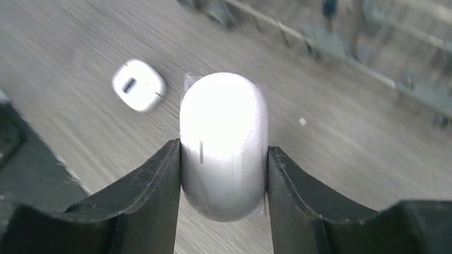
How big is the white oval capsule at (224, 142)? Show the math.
Actual size ≈ 6.4 cm
Edge pixels: (224, 73), (224, 221)
Size in pixels = 221 - 73 = 148 px
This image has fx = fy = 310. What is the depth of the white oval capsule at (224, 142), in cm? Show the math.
Distance from the camera = focal length · actual size / size in pixels = 310 · 6.4 / 148 = 13.4 cm
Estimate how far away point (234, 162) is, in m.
0.128
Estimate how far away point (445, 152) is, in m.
0.243
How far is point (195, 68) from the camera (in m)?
0.327
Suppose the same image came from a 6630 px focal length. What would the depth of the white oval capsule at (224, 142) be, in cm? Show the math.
Distance from the camera = focal length · actual size / size in pixels = 6630 · 6.4 / 148 = 286.7 cm
